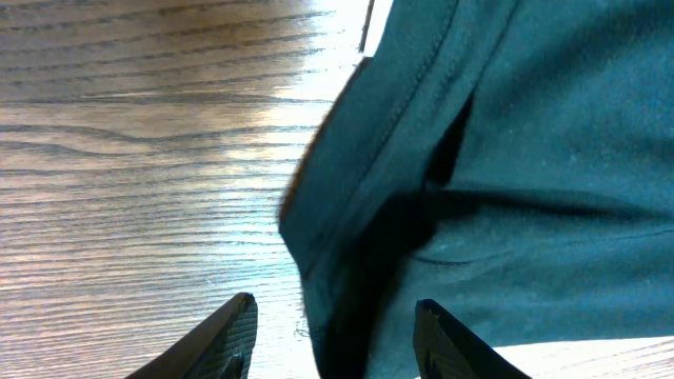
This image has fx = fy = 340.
Q: How much distance separates the camera from the spot at pixel (597,32) in cm?
A: That's 10.9 cm.
Q: How much distance separates the camera from the spot at pixel (198,339) in cm?
A: That's 6.6 cm.
Q: How much distance separates the camera from the spot at pixel (198,320) in cm?
A: That's 15.5 cm.
Q: How much distance separates the camera from the spot at pixel (56,104) in cm?
A: That's 10.2 cm.
Q: How much distance separates the camera from the spot at pixel (185,58) in cm?
A: That's 10.1 cm.
Q: How much distance separates the camera from the spot at pixel (166,179) in cm?
A: That's 11.9 cm.
Q: Compute the norm of the vector from the spot at pixel (166,179) to the spot at pixel (198,320). [cm]
A: About 7.2 cm apart.
Q: Compute the depth of the spot at pixel (107,141) in camera coordinates. [cm]
A: 11.0 cm or so.
